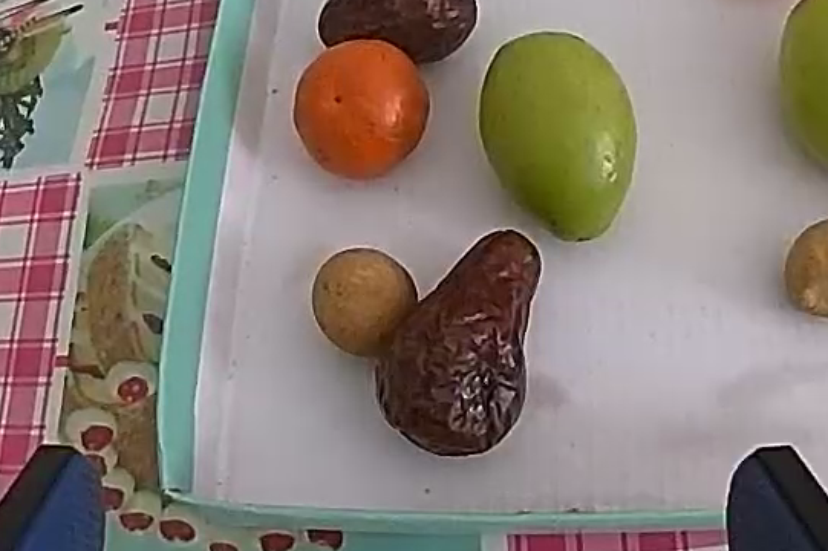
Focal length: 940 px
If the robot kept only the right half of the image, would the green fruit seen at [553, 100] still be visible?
yes
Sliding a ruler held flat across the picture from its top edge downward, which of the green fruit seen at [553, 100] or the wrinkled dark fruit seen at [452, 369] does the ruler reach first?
the green fruit
